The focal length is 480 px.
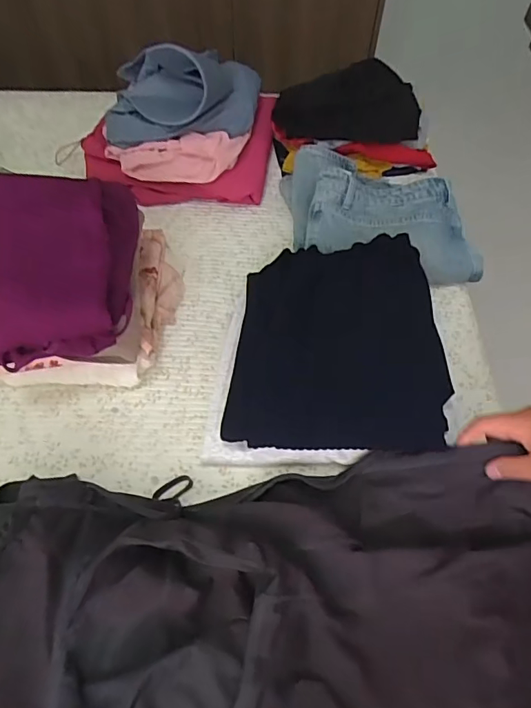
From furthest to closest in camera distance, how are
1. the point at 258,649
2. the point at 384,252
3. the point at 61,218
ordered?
the point at 384,252 > the point at 61,218 > the point at 258,649

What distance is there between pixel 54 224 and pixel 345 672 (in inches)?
22.80

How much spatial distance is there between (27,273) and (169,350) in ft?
0.714

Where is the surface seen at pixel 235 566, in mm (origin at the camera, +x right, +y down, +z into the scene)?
(-31, 220, 500)

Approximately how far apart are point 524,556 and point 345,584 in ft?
0.660

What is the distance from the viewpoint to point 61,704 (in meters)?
0.404

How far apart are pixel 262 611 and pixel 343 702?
0.122 m

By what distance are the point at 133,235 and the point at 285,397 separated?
0.280 m

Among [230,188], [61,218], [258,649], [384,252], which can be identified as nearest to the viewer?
[258,649]

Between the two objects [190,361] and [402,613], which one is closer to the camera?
[402,613]

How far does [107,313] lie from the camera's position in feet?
1.727

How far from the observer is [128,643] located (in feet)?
1.471

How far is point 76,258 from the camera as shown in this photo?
0.543 metres

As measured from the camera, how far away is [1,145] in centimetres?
92.7

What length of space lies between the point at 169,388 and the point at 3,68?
1.335 m

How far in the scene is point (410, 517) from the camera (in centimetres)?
56.1

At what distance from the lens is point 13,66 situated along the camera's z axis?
4.633 feet

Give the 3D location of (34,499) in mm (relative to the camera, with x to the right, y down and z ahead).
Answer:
(-240, 151, 501)

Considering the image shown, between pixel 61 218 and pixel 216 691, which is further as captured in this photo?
pixel 61 218

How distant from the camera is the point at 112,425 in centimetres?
63.7

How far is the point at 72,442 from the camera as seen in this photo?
62.8 cm

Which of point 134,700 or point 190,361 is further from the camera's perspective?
point 190,361

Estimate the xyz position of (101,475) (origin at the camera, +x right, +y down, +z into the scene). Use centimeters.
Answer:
(-20.5, 15.2, 60.3)
